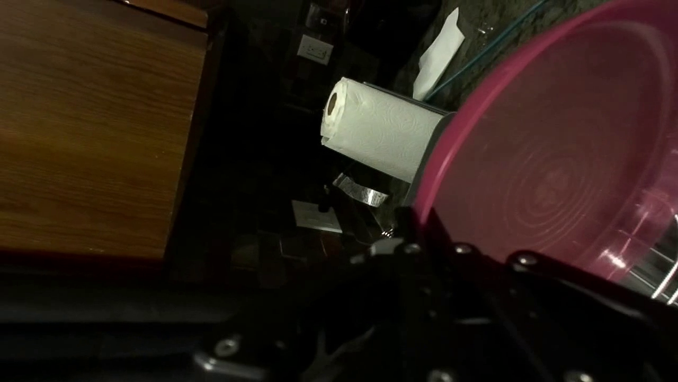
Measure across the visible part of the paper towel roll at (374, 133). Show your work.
True size ≈ 12.9 cm
Edges: (363, 162), (390, 95)
Size in the image = √((390 − 363)² + (162 − 95)²) = 72 px
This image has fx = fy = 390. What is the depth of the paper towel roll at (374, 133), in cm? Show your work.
Distance from the camera = focal length × true size ÷ size in the image = 390 × 12.9 ÷ 72 = 69.9 cm
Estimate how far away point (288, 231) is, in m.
0.884
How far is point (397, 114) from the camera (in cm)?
67.8
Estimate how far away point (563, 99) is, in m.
0.174
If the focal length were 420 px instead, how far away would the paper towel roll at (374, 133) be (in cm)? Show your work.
Distance from the camera = focal length × true size ÷ size in the image = 420 × 12.9 ÷ 72 = 75.2 cm
